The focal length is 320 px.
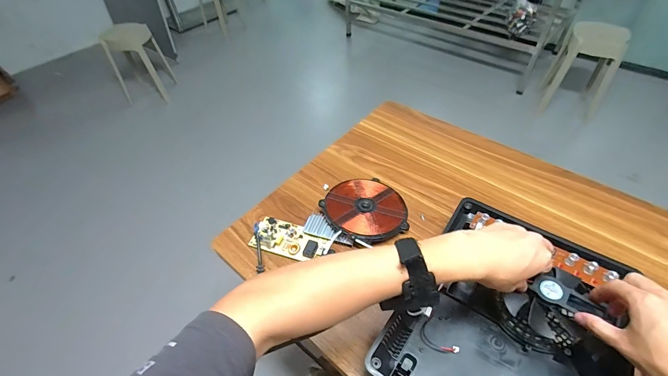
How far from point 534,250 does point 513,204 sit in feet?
0.979

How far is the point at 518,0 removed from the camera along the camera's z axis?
2094 mm

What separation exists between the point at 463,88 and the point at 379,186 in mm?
2218

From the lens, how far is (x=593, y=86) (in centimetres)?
205.2

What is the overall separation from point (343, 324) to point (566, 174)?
55.4 cm

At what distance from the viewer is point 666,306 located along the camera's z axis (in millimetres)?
317

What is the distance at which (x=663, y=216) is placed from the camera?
0.607 meters

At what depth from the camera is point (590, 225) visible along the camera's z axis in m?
0.598

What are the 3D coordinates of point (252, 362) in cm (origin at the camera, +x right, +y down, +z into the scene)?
(-7.1, 15.2, 28.1)

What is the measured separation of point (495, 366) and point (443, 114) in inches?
97.46

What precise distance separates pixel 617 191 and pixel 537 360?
1.430 ft

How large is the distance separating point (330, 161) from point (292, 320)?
47.5 cm

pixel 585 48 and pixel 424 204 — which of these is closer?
pixel 424 204

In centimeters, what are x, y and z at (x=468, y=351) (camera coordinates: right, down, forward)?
(18.7, 22.9, 44.9)

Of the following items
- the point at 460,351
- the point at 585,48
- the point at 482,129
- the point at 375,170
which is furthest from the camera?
the point at 482,129

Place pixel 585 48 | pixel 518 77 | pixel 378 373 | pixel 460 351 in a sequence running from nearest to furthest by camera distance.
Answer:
pixel 378 373 → pixel 460 351 → pixel 585 48 → pixel 518 77

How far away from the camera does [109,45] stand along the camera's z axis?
196.1 centimetres

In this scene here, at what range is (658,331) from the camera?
1.004ft

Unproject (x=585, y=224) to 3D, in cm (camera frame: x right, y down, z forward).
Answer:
(46.8, 6.7, 59.9)

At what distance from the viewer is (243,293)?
0.301 meters

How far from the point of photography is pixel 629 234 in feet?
1.928

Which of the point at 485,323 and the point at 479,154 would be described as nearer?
the point at 485,323

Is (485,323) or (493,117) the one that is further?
(493,117)
